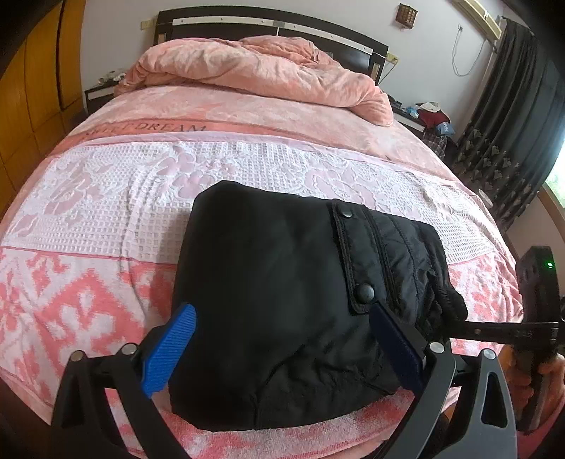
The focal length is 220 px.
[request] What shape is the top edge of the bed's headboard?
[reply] The top edge of the headboard is a gentle curved arch.
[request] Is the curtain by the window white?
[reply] No, it's dark.
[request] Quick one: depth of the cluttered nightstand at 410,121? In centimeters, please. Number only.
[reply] 154.8
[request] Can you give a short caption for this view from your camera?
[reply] Black garment laid out on a pink-and-white bed
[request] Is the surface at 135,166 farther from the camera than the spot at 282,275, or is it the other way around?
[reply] surface at 135,166
